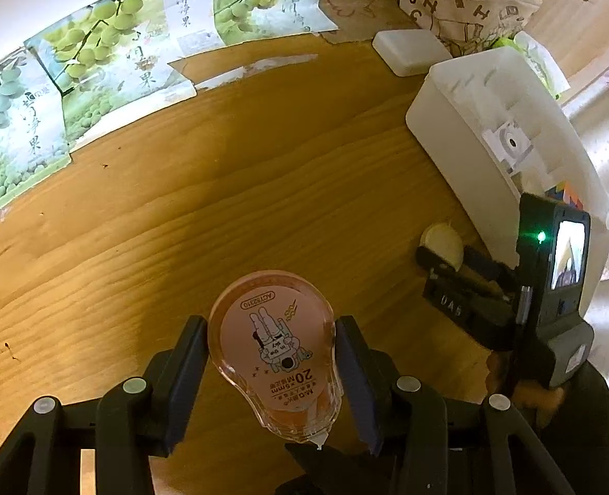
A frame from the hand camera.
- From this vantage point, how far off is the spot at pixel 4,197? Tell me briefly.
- The spot at pixel 4,197 sits about 22.8 centimetres away.
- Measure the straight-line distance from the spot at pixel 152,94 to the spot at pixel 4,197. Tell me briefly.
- About 20.8 centimetres, straight-line.
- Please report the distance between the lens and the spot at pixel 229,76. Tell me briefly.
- 30.9 centimetres.
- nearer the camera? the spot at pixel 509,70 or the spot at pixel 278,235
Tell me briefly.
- The spot at pixel 278,235 is closer to the camera.
